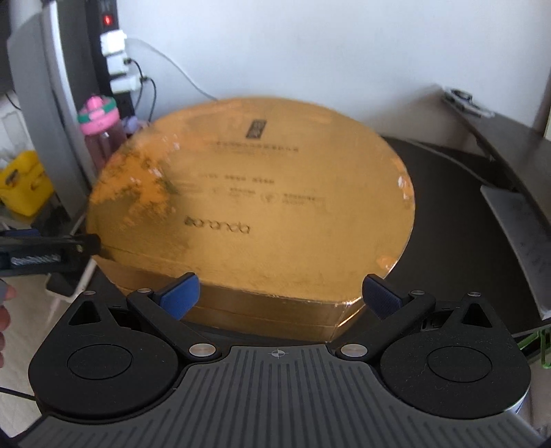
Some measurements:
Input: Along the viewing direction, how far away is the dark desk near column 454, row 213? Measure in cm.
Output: 36.3 centimeters
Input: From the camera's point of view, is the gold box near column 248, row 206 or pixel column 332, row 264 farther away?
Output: The gold box near column 248, row 206
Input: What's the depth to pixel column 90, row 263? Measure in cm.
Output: 27.9 centimeters
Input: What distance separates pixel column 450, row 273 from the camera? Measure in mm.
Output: 283 millimeters
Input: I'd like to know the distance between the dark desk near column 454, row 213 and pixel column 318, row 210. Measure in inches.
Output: 11.6 inches
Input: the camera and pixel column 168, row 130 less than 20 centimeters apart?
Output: No
